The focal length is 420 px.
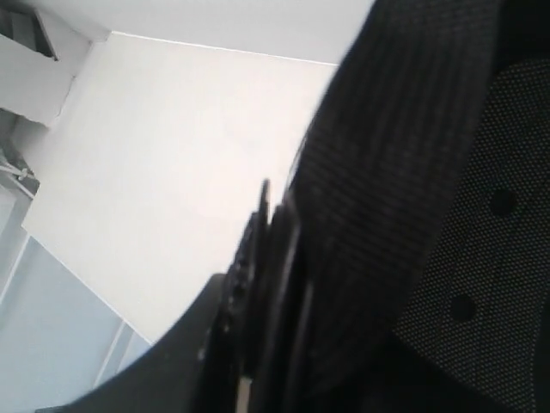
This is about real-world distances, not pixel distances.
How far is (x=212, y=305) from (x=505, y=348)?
0.364 ft

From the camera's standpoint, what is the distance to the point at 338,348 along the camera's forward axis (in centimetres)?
7.3

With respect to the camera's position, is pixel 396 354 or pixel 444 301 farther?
pixel 444 301

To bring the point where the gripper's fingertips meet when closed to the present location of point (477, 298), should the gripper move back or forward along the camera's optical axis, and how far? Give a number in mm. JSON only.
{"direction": "forward", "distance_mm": 30}

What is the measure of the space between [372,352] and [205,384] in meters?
0.030

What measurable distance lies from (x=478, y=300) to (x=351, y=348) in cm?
9.3

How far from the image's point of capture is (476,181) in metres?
0.152

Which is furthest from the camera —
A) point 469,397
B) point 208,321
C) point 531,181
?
point 531,181

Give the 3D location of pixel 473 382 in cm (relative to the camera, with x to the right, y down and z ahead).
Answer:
(7.0, 6.7, 15.0)

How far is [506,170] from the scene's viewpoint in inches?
5.83

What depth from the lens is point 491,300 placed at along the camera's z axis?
14.9 cm

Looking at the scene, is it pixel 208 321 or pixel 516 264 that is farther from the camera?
pixel 516 264

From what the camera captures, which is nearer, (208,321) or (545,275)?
(208,321)

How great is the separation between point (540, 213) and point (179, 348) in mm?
129

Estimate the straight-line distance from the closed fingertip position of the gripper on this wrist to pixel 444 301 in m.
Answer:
0.070

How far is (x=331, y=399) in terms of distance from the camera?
0.072 m

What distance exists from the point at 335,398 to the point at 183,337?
0.031 meters

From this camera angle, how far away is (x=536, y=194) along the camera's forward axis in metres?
0.146

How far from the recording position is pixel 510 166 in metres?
0.148

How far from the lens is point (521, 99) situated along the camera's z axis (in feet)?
0.477

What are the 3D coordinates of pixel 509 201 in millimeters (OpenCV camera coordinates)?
(82, 4, 148)

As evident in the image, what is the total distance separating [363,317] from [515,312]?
0.339 ft

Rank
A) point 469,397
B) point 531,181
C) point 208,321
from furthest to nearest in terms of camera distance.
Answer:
point 531,181 → point 208,321 → point 469,397

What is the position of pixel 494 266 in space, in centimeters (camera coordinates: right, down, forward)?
(7.7, 2.6, 15.0)

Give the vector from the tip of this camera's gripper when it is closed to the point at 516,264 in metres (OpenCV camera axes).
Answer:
(0.085, -0.006, 0.028)

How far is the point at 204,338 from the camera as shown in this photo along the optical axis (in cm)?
8.2
